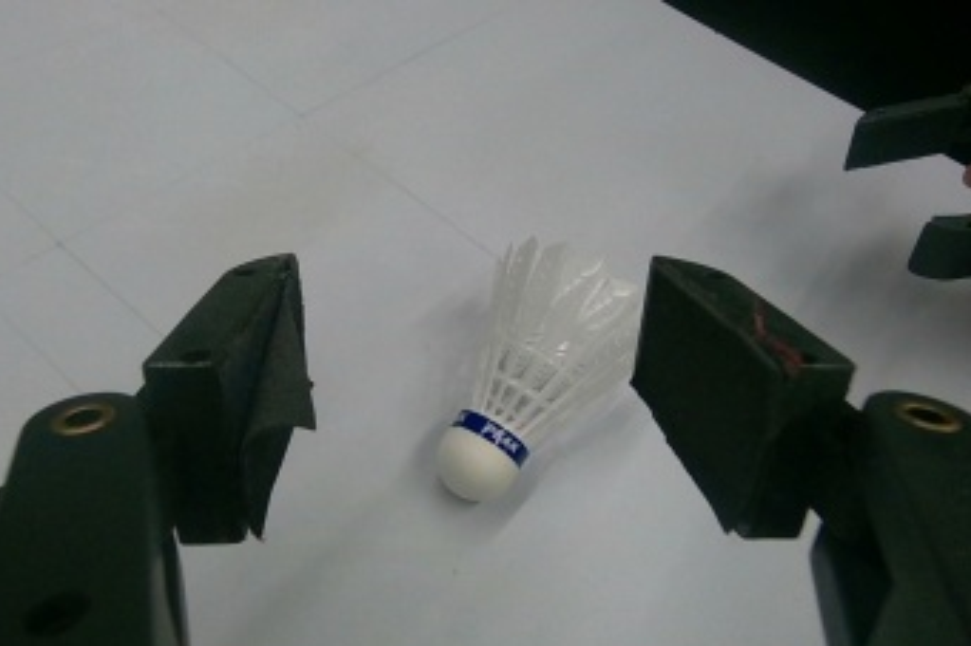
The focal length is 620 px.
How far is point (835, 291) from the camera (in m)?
0.292
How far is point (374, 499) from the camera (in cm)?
19.4
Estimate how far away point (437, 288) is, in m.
0.246
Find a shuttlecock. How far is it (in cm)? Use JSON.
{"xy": [542, 359], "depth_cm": 18.9}
